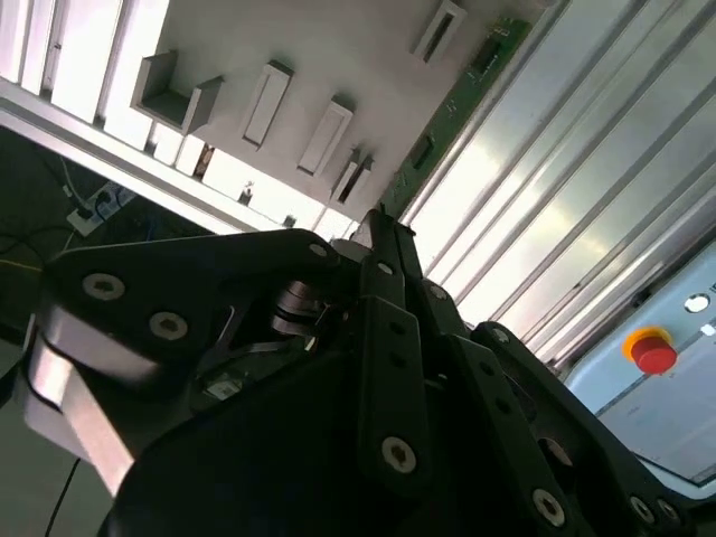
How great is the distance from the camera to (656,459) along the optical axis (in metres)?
0.438

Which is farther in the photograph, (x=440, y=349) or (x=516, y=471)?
(x=440, y=349)

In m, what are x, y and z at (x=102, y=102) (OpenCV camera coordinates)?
(-0.186, -0.119, 0.322)

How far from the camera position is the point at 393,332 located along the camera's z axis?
9.3cm

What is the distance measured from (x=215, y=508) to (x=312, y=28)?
290 mm

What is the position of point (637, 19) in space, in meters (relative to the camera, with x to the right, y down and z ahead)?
(0.176, -0.154, 0.274)

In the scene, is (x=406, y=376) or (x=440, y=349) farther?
(x=440, y=349)

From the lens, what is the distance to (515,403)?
89mm

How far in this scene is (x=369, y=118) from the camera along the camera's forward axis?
0.308 meters

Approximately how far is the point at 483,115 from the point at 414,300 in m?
0.227

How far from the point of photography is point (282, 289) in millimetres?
108

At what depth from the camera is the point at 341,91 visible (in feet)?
0.983

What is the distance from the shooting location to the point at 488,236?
35.8 centimetres

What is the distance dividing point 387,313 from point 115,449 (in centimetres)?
5.6

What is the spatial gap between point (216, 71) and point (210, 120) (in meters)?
0.034

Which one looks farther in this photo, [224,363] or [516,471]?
[224,363]

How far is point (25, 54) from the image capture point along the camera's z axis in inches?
12.09

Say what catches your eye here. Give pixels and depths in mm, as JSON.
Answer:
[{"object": "red button", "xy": [655, 352], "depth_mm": 341}]
